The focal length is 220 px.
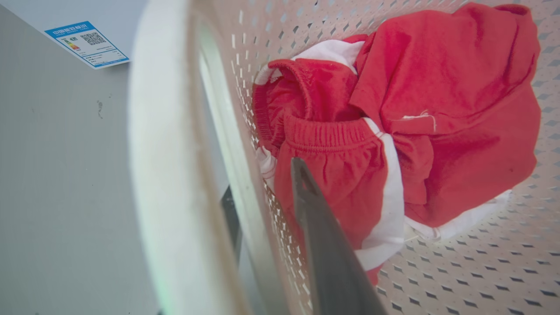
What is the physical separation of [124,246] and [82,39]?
0.380 meters

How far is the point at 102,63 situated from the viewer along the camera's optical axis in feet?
1.390

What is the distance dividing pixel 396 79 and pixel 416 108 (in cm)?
3.4

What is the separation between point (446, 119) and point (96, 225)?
1.877ft

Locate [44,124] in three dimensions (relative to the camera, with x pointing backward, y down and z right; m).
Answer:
(-0.407, -0.052, -0.477)

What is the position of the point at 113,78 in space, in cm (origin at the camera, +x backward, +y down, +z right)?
(-43.7, -15.3, -35.1)

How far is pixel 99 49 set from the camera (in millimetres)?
385

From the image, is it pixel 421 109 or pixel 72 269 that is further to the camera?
pixel 72 269

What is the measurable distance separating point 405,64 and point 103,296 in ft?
1.941

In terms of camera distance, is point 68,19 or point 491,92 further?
point 68,19

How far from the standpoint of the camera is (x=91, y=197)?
400 mm

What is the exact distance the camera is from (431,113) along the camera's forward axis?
0.206 meters

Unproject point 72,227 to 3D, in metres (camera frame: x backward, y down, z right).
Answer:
(-0.387, 0.147, -0.396)

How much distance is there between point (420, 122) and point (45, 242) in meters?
0.638

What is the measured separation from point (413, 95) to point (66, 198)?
0.595 metres

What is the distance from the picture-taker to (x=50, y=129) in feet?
1.339

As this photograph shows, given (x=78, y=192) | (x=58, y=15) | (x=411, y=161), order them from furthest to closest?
(x=78, y=192)
(x=58, y=15)
(x=411, y=161)

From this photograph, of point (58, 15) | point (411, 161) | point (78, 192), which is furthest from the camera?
point (78, 192)

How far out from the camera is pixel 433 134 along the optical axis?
0.671 feet

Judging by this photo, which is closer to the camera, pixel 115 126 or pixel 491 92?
pixel 491 92

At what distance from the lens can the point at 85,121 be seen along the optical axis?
0.418m

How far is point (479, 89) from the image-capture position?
7.99 inches

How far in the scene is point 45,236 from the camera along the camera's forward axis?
1.245ft
